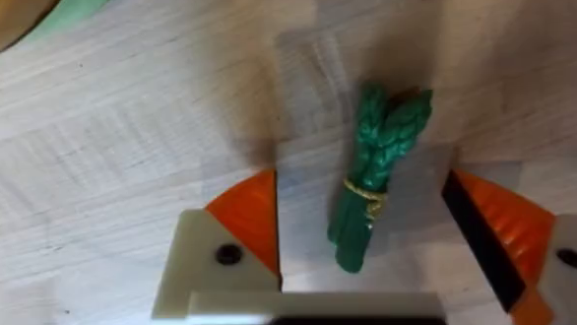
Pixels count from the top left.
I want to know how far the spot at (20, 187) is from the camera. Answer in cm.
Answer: 19.9 cm
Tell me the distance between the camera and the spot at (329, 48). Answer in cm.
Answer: 17.4 cm
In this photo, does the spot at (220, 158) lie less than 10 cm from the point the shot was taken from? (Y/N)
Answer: N
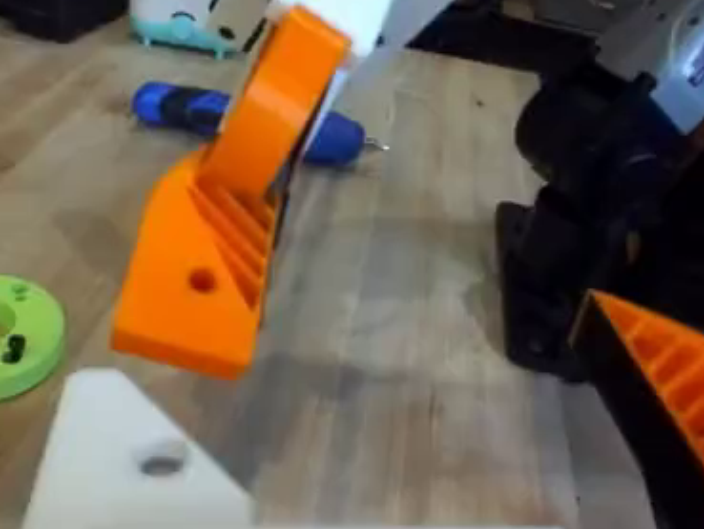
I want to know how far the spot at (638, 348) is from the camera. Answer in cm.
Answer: 15.7 cm
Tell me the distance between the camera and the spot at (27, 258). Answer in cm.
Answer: 42.9 cm
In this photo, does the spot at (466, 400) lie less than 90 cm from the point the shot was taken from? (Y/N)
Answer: Y
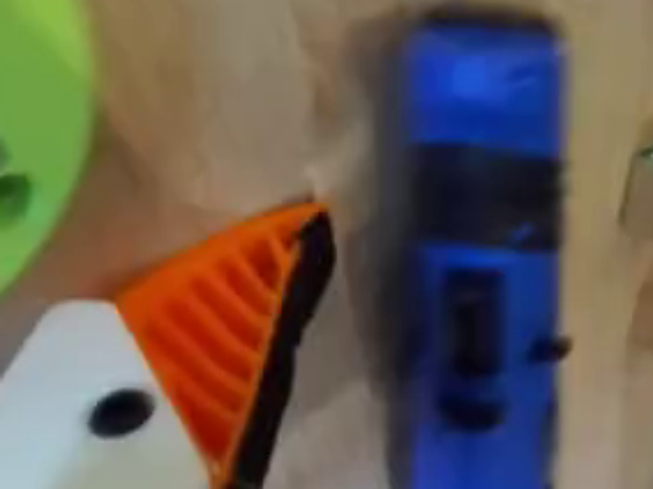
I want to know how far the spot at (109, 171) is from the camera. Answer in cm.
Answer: 16.9 cm
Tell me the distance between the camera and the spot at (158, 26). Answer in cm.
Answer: 16.1 cm
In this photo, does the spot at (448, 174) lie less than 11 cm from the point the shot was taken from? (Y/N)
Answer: N
